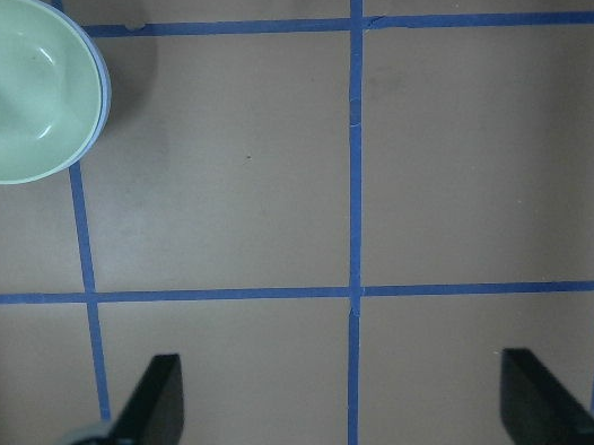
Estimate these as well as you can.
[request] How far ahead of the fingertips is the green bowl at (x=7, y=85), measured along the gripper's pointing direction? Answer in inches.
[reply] 10.9
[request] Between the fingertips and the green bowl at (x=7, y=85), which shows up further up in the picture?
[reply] the green bowl at (x=7, y=85)
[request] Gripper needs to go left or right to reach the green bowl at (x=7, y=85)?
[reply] left
